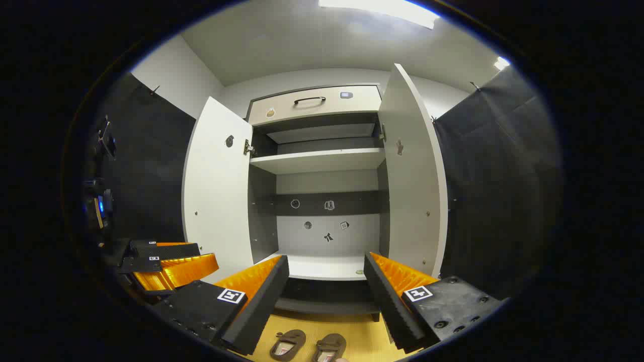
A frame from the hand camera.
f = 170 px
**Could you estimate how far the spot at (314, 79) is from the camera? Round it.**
Close to 1.45 m.

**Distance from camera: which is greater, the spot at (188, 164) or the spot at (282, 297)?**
It would be the spot at (282, 297).

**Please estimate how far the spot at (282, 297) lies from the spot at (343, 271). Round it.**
Estimated: 0.32 m.

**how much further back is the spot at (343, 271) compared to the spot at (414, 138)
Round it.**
By about 0.23 m.

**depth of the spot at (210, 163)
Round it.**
About 0.35 m from the camera.

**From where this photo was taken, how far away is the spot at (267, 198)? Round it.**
0.69 m.

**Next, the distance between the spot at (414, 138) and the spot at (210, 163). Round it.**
Straight line: 0.49 m.

